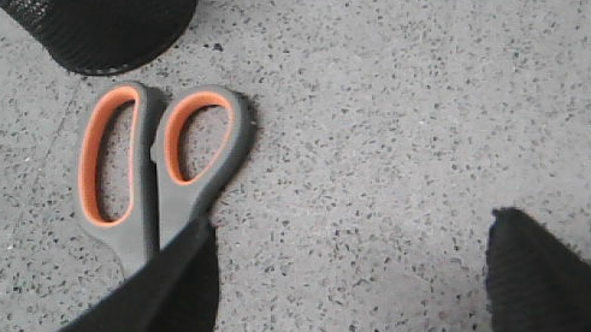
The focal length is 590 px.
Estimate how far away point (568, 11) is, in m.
0.264
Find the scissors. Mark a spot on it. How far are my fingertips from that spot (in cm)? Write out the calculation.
Where the fingertips would meet: pixel (360, 258), depth ≈ 11.7 cm
Scissors: pixel (166, 200), depth ≈ 24.0 cm
Ahead = object depth - fingertip depth = 24.0 - 11.7 = 12.3 cm
Right of the fingertips ≈ -7.8 cm
Down from the fingertips ≈ 1.0 cm
Straight-line distance = √(ahead² + right² + down²) = √(12.3² + (-7.8)² + 1.0²) = 14.6 cm
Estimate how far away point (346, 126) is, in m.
0.255
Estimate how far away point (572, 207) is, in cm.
22.2
